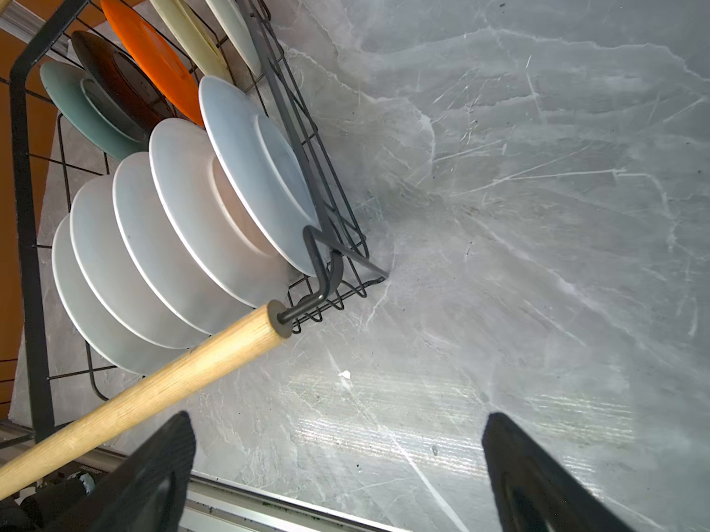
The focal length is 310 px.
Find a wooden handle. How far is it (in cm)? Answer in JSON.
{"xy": [256, 333], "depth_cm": 16.2}
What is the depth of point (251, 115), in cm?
24.6
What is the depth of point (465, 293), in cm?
29.4
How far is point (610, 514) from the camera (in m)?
0.061
